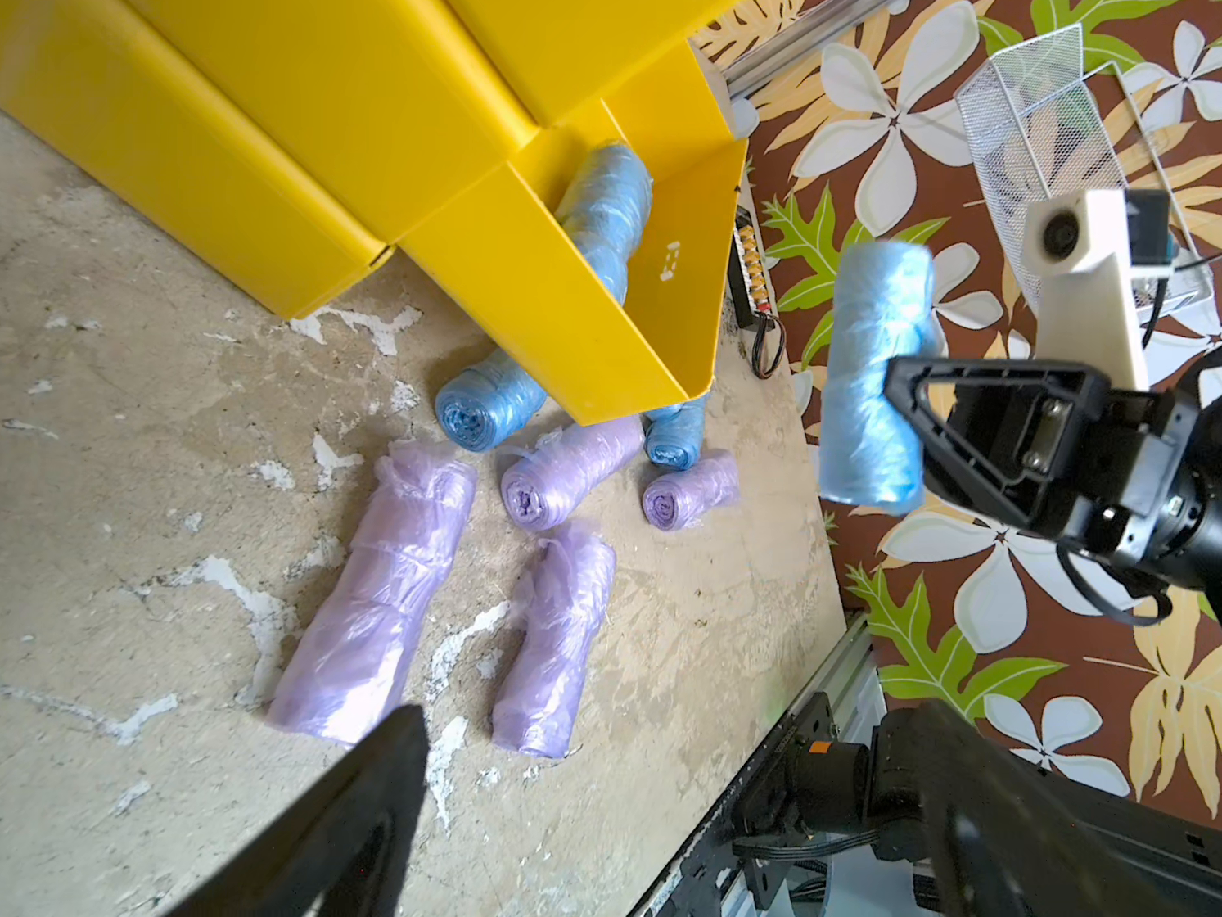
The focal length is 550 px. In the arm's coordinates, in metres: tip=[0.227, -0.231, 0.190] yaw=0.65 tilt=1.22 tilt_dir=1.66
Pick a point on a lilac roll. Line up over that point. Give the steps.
Lilac roll: at (342, 685)
Where the gripper would land: (241, 724)
Offset right in the image ≈ 0.015 m
Offset up in the image ≈ 0.011 m
Image right, in the arm's axes = (cos(yaw), sin(yaw)) = (cos(0.65), sin(0.65)) = (0.796, 0.605)
Image up, in the arm's axes = (-sin(yaw), cos(yaw)) = (-0.605, 0.796)
Move = offset right * image right + offset up * image up = 0.015 * (0.796, 0.605) + 0.011 * (-0.605, 0.796) = (0.005, 0.018) m
Target = tip + move = (0.227, -0.231) + (0.005, 0.018) = (0.232, -0.213) m
Distance to move = sqrt(0.005^2 + 0.018^2) = 0.019 m
Lined up before the move (within 0.02 m)? 0.019 < 0.02, so yes
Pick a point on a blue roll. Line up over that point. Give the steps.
Blue roll: at (872, 449)
Where the gripper would land: (241, 724)
Offset right in the image ≈ 0.124 m
Offset up in the image ≈ 0.092 m
Image right, in the arm's axes = (cos(yaw), sin(yaw)) = (cos(0.65), sin(0.65)) = (0.796, 0.605)
Image up, in the arm's axes = (-sin(yaw), cos(yaw)) = (-0.605, 0.796)
Move = offset right * image right + offset up * image up = 0.124 * (0.796, 0.605) + 0.092 * (-0.605, 0.796) = (0.043, 0.148) m
Target = tip + move = (0.227, -0.231) + (0.043, 0.148) = (0.270, -0.083) m
Distance to move = sqrt(0.043^2 + 0.148^2) = 0.154 m
Lined up before the move (within 0.02 m)? 0.154 >= 0.02, so no
